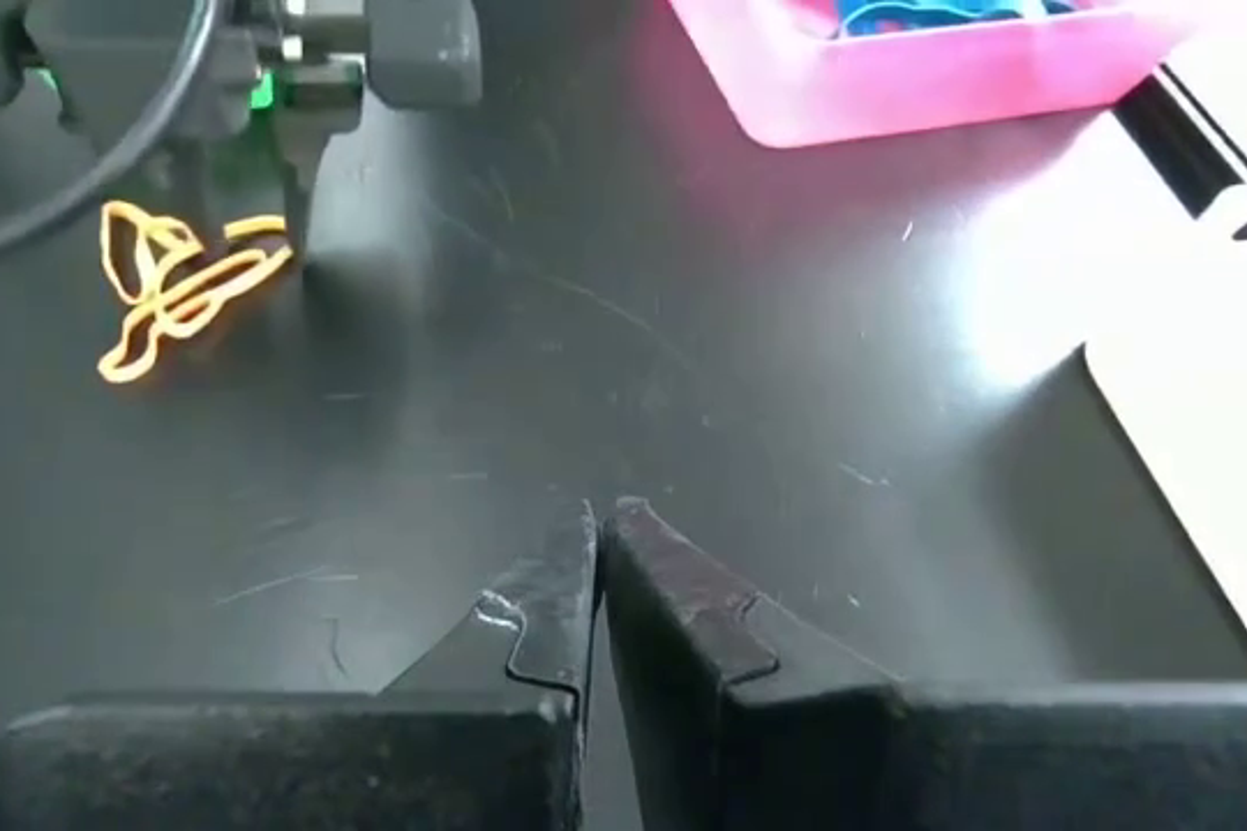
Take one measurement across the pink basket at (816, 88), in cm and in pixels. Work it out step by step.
Real size ~ 23.2 cm
Opposite edges: (712, 73), (1146, 73)
Size in pixels = 1146 - 712 = 434 px
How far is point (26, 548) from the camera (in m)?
0.259
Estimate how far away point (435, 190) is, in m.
0.355
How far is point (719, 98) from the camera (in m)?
0.401
